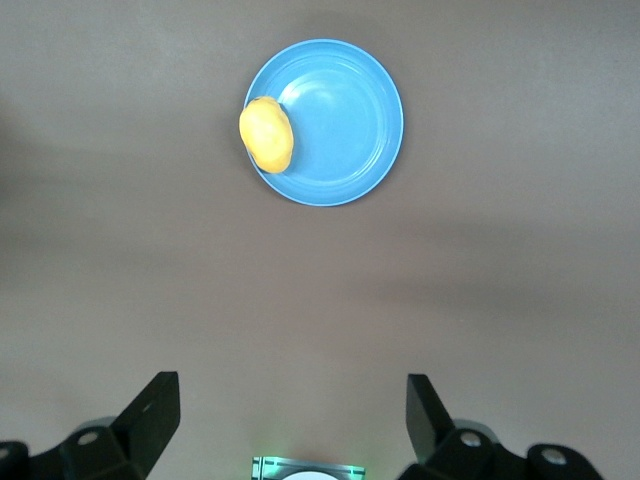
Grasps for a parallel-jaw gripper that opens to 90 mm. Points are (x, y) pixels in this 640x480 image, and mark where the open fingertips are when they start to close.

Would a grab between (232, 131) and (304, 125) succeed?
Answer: Yes

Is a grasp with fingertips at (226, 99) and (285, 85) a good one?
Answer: No

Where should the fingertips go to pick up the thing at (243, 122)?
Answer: [[242, 149], [299, 121]]

